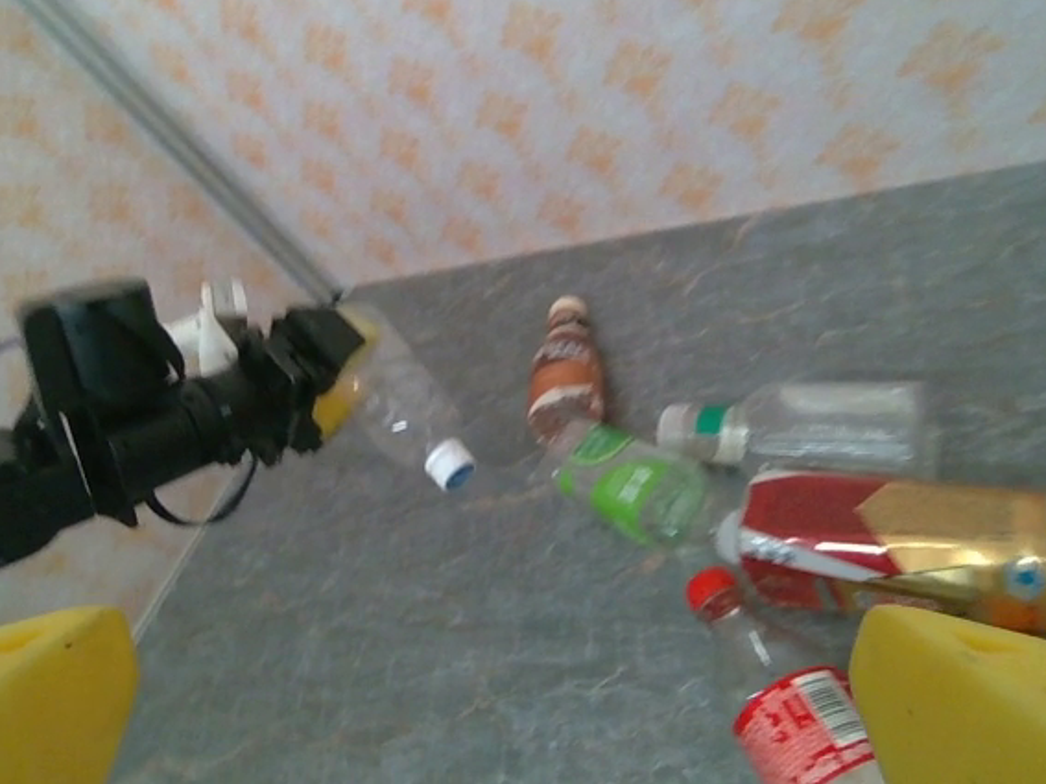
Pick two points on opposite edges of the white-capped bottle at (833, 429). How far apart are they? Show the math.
Real size ≈ 16.3 cm
Edges: (657, 429), (934, 429)
Size in the image = 934 − 657 = 277 px
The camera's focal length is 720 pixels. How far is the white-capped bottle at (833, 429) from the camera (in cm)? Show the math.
Distance from the camera = focal length × real size / size in the image = 720 × 16.3 / 277 = 42.4 cm
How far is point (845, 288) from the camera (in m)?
0.540
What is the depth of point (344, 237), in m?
0.945
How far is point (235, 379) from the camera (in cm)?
45.7
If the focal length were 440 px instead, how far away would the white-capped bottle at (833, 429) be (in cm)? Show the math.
Distance from the camera = focal length × real size / size in the image = 440 × 16.3 / 277 = 25.9 cm
